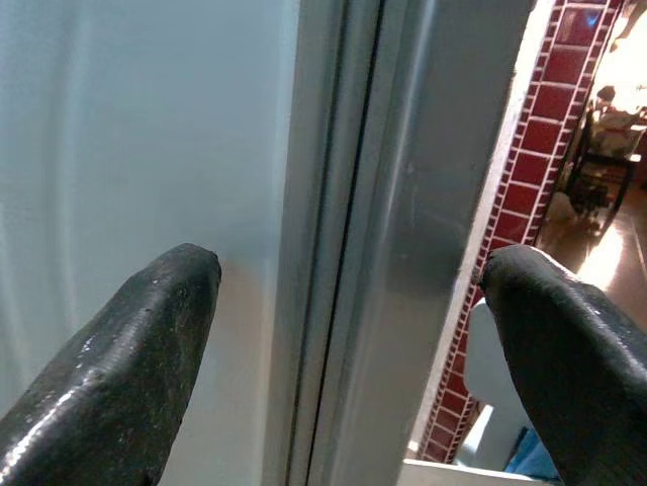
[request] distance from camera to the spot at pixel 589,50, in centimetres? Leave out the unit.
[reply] 57.0
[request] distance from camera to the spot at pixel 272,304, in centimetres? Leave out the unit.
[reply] 11.0
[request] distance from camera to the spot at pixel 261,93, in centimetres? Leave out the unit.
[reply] 9.3
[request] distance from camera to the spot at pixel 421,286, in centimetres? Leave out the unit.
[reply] 9.5
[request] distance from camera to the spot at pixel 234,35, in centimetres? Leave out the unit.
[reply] 8.8
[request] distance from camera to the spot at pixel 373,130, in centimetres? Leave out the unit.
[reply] 8.3
